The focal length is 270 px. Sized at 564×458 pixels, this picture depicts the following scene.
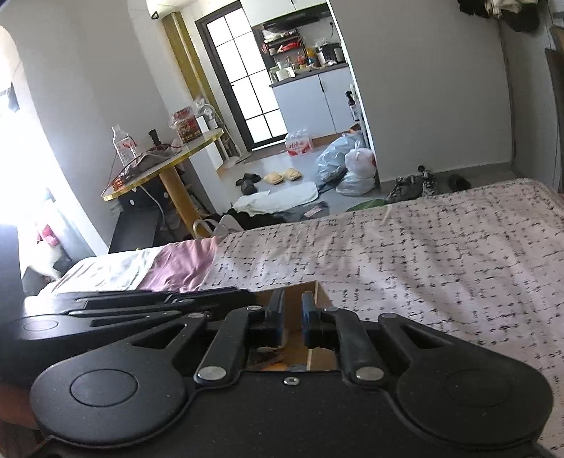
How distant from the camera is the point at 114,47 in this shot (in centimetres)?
127.3

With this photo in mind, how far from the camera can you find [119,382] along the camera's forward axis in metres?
0.046

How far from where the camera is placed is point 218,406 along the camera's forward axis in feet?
0.150

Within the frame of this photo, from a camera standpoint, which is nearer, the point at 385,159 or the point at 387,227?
the point at 387,227

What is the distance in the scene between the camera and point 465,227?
45.3cm

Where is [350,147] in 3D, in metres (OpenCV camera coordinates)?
(0.442, -0.529, 1.660)

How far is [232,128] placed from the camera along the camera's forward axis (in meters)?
3.261

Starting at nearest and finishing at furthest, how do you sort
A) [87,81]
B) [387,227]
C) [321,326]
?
[321,326], [387,227], [87,81]

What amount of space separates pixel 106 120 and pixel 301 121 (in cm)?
187.2

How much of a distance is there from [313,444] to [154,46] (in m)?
2.148

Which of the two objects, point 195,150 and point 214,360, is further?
point 195,150

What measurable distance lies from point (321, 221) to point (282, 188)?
1.480 m

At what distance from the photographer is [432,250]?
0.450 m

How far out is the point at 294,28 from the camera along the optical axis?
2361 mm

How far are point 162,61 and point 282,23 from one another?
141.3 centimetres

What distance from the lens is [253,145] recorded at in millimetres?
3386

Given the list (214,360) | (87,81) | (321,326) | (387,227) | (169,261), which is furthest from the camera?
(87,81)

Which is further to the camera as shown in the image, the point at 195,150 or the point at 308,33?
the point at 308,33

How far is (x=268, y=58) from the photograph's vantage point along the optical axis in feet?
8.694

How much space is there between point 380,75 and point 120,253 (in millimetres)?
1526

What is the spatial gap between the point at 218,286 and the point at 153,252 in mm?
395

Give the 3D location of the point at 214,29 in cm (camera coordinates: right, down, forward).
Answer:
(-86.0, -245.2, 256.9)

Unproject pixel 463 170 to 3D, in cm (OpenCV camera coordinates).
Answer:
(110.0, -36.3, 133.8)
